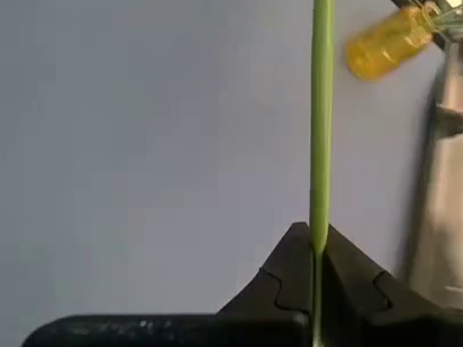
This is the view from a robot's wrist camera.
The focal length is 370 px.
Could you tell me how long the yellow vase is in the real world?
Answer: Approximately 0.105 m.
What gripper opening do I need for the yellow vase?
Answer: Approximately 0.054 m.
